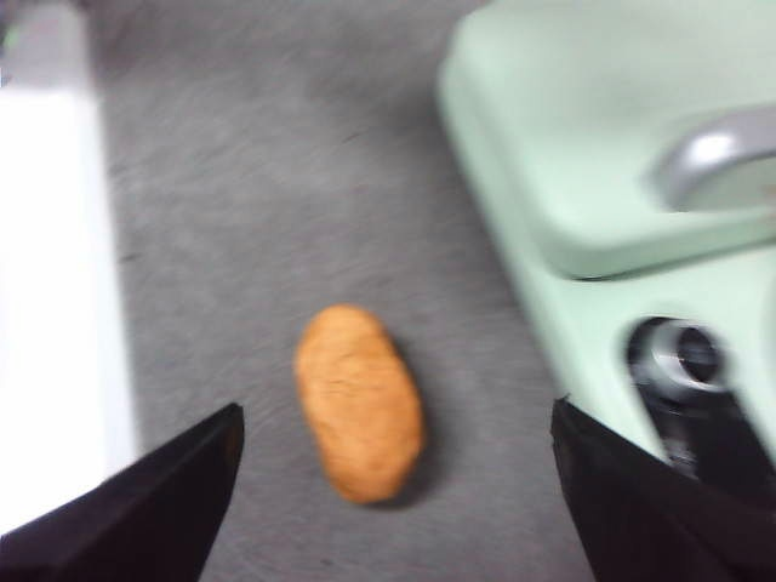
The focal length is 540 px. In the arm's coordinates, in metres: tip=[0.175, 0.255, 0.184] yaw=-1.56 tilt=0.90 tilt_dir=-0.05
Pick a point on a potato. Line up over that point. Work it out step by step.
Potato: at (359, 401)
Where the gripper would land: (369, 518)
Offset right in the image ≈ -0.008 m
Offset up in the image ≈ 0.042 m
Image right, in the arm's axes = (cos(yaw), sin(yaw)) = (cos(-1.56), sin(-1.56)) = (0.011, -1.000)
Image up, in the arm's axes = (-sin(yaw), cos(yaw)) = (1.000, 0.011)
Move = offset right * image right + offset up * image up = -0.008 * (0.011, -1.000) + 0.042 * (1.000, 0.011) = (0.042, 0.008) m
Target = tip + move = (0.175, 0.255) + (0.042, 0.008) = (0.217, 0.263) m
Distance to move = sqrt(0.042^2 + 0.008^2) = 0.043 m
Lined up already (within 0.02 m)? 0.043 >= 0.02, so no
